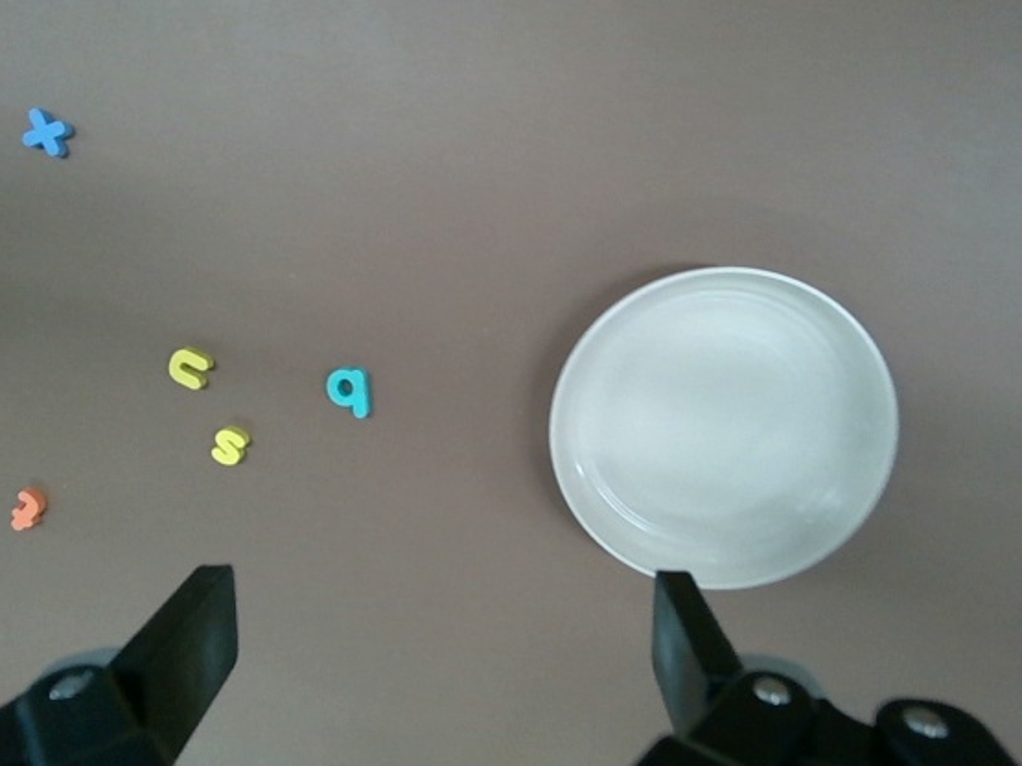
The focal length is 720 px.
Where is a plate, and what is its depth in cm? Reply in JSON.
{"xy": [724, 407], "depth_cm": 43.3}
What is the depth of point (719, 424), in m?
0.43
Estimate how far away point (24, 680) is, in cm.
53.7
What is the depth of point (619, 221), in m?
0.42
